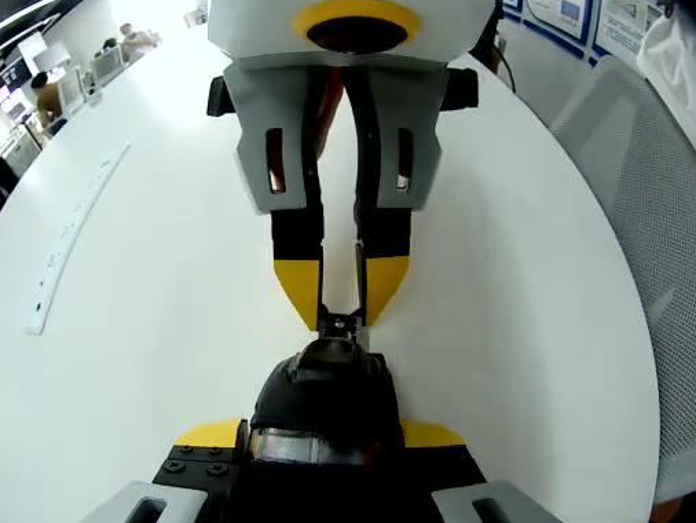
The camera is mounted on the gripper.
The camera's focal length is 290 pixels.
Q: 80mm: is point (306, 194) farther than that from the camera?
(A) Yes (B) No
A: (A)
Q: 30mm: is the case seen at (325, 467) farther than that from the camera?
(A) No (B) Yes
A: (B)
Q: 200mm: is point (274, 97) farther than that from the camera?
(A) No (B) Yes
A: (A)
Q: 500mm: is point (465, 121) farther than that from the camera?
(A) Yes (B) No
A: (B)
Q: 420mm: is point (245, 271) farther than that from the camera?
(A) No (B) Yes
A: (A)
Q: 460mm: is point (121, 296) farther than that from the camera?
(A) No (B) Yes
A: (A)
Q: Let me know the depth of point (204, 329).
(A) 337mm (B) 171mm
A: (B)
